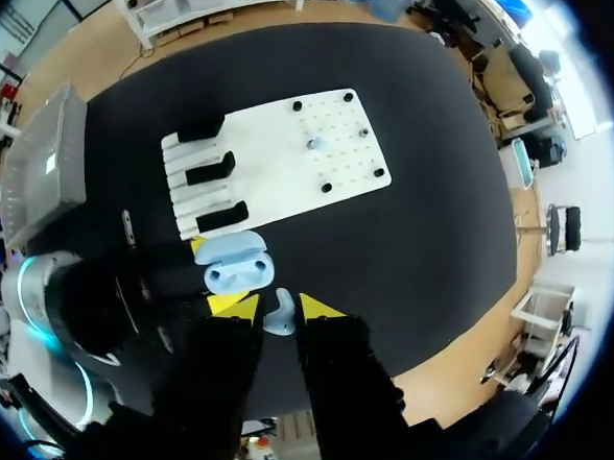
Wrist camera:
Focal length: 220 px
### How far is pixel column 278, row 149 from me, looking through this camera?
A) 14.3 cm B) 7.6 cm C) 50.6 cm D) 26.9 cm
D

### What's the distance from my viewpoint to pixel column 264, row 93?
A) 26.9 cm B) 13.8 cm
A

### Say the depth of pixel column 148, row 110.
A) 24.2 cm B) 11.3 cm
A

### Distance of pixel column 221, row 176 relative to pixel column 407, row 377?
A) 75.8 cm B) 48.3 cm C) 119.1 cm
B

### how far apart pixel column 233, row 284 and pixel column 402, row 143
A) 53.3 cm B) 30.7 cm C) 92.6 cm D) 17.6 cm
B

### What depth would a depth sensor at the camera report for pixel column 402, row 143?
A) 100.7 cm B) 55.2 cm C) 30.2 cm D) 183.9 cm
C

